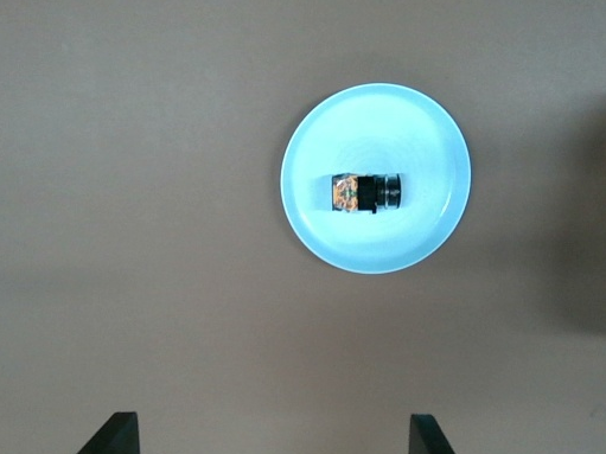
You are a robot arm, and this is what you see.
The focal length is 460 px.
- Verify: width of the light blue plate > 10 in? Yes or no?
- No
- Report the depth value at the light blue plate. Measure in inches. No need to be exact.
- 18 in
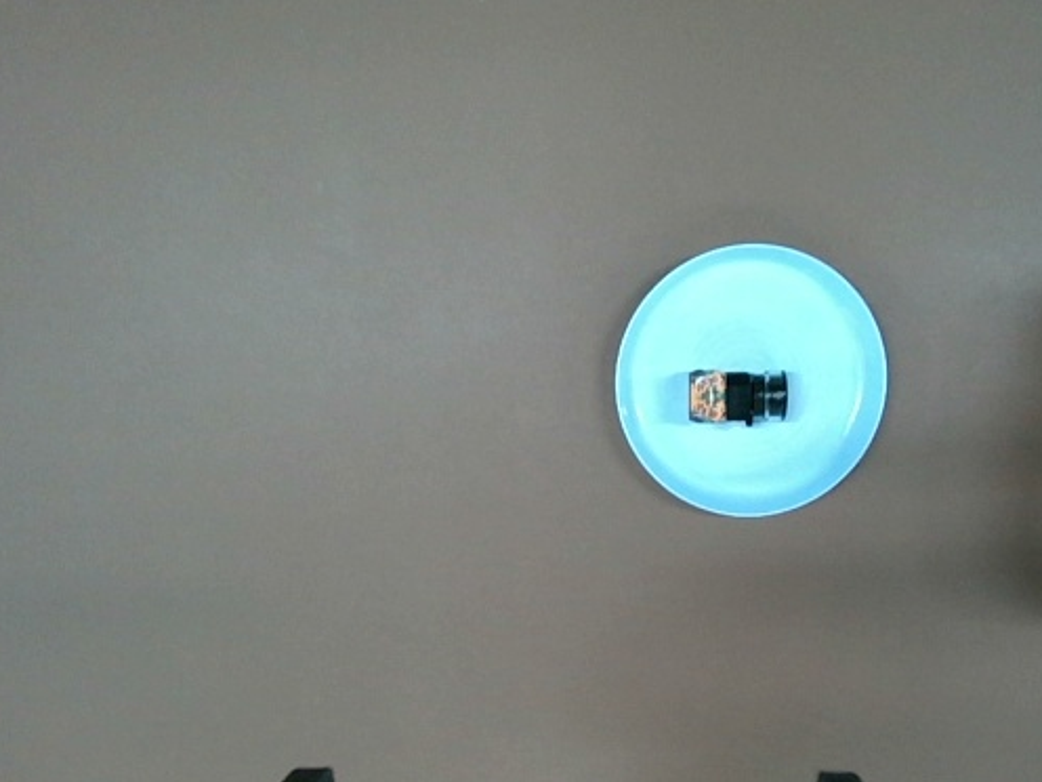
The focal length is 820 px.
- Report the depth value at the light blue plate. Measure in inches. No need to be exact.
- 22 in
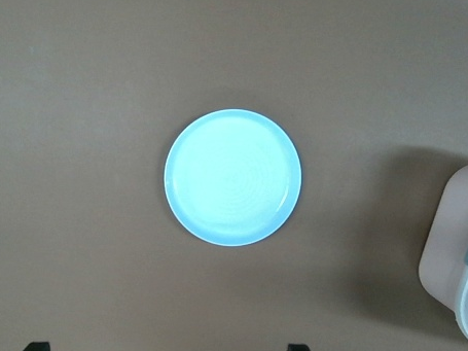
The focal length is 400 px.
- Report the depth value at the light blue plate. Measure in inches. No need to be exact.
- 22 in
